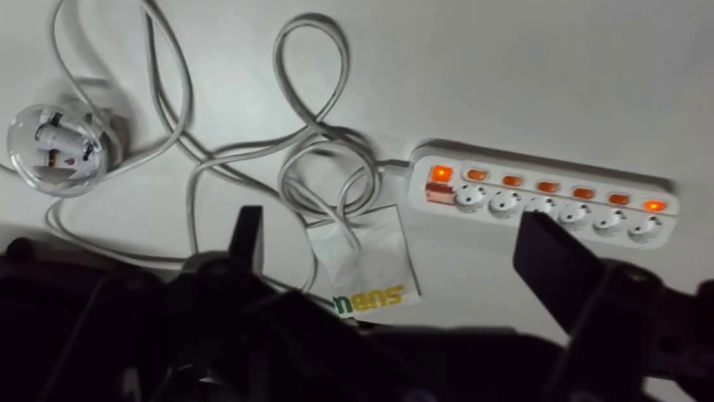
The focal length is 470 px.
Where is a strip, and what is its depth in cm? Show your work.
Location: (418, 190)
Endpoints: (410, 172), (677, 219)
Size in the image = √((677 - 410)² + (219 - 172)²) = 271 px
Physical size ≈ 32.0 cm
Depth = focal length × physical size / size in the image = 470 × 32.0 / 271 = 55.5 cm
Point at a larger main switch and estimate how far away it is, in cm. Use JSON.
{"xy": [442, 173], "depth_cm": 56.9}
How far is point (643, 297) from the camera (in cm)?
10.7
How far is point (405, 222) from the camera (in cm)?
63.8
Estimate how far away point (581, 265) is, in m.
0.13
